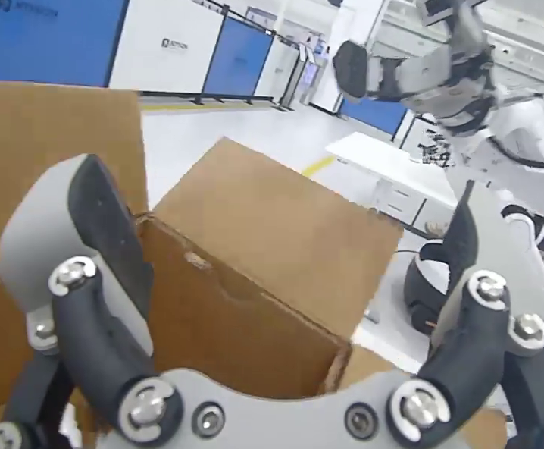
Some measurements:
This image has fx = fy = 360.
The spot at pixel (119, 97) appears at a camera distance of 32.9 centimetres.
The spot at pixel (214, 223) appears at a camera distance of 37.6 centimetres.
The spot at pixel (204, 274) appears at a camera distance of 36.7 centimetres.
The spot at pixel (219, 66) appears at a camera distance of 422.9 centimetres.
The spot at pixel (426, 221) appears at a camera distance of 288.5 centimetres.
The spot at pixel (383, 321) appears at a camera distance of 178.0 centimetres.
